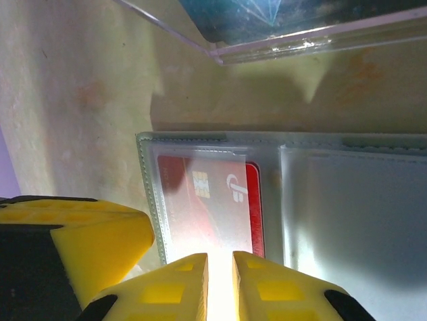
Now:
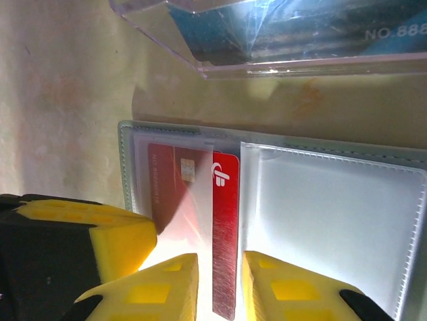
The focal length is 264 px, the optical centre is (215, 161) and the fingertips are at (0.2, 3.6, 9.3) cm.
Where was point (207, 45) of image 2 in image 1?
[218, 19]
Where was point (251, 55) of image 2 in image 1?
[277, 25]
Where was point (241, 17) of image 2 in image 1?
out of view
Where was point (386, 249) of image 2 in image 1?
out of view
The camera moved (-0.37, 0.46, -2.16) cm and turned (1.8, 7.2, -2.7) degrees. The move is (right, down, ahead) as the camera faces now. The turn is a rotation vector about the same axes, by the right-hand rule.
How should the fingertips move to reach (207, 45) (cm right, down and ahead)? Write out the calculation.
In image 1: (218, 19)
Lens distortion: small
Without the rotation = (218, 19) rotated by (-1.8, -7.2, 2.7) degrees = (191, 28)
Shift in y = 28 - 45 = -17 px
Pixels from centre = 28 - 161 = -133 px
Depth = (focal length * move down - pixels from centre * move ahead) / shift = (264 * 0.46 - (-133) * (-2.16)) / (-17) = (121.44 - 287.28) / (-17) = -165.84 / (-17) = 9.8 cm
Right of the camera = (x - centre x) * depth / focal length = (207 - 215) * 9.8 / 264 = -0.3 cm
Down from the camera = (y - centre y) * depth / focal length = (45 - 161) * 9.8 / 264 = -4.3 cm
From the fingertips = (right, down, depth) - fingertips = (-0.3, -4.3, 9.8) - (0.2, 3.6, 9.3) = (-0.5, -7.9, 0.5) cm
Would the fingertips close on that exact spot? no
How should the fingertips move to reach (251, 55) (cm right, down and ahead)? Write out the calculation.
In image 1: (277, 25)
Lens distortion: small
Without the rotation = (277, 25) rotated by (-1.8, -7.2, 2.7) degrees = (248, 40)
Shift in y = 40 - 55 = -15 px
Pixels from centre = 40 - 161 = -121 px
Depth = (focal length * move down - pixels from centre * move ahead) / shift = (264 * 0.46 - (-121) * (-2.16)) / (-15) = (121.44 - 261.36) / (-15) = -139.92 / (-15) = 9.3 cm
Right of the camera = (x - centre x) * depth / focal length = (251 - 215) * 9.3 / 264 = 1.3 cm
Down from the camera = (y - centre y) * depth / focal length = (55 - 161) * 9.3 / 264 = -3.7 cm
From the fingertips = (right, down, depth) - fingertips = (1.3, -3.7, 9.3) - (0.2, 3.6, 9.3) = (1.1, -7.3, 0.0) cm
Would the fingertips close on that exact spot? no
